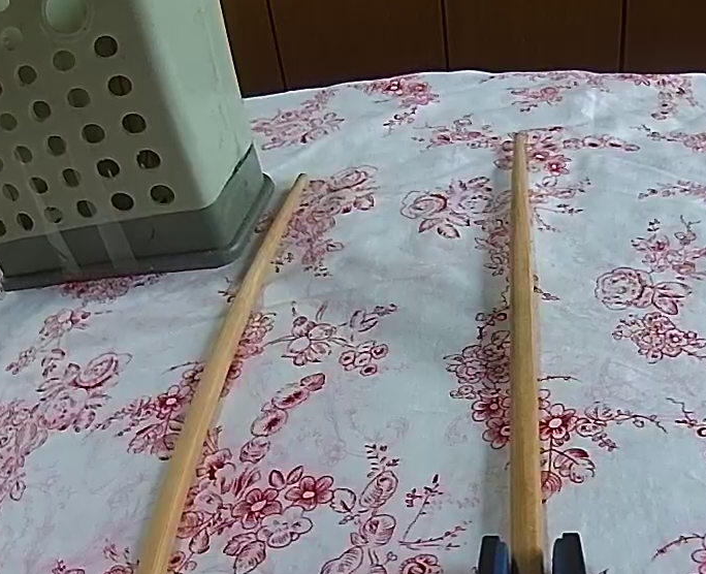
Measure the surface at (662, 370) to the surface at (462, 9), straight line. (in inches) Answer in JSON.
Answer:
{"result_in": 49.1}
Is distance camera to the surface at (662, 370) smaller than 4.7 inches? Answer in JSON.
Answer:
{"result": false}
Give me the depth of the surface at (382, 539). (in inches) Answer in JSON.
Answer:
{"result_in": 5.1}
Find the real distance, not the image one, between the surface at (382, 539) and the surface at (607, 564). (in inches) Answer in JSON.
Answer:
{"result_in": 1.9}
Which is nearer in depth, the surface at (462, 9) or the surface at (444, 214)? Answer in JSON.
Answer:
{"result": "surface at (444, 214)"}
Hey, which is nearer the camera, the surface at (555, 441) or the surface at (607, 564)? Answer in JSON.
Answer:
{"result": "surface at (607, 564)"}
